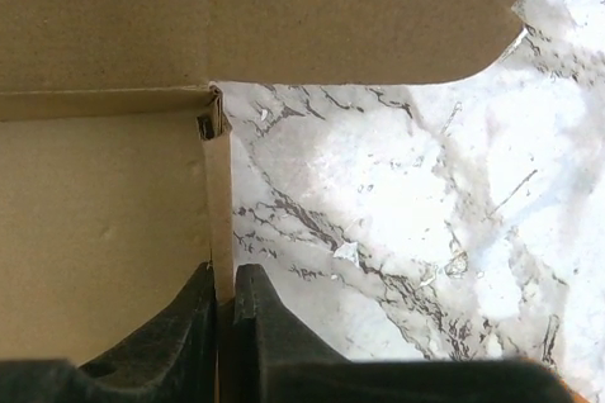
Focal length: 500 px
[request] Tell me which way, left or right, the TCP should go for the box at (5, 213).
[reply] left
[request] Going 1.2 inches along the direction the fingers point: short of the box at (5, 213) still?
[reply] no
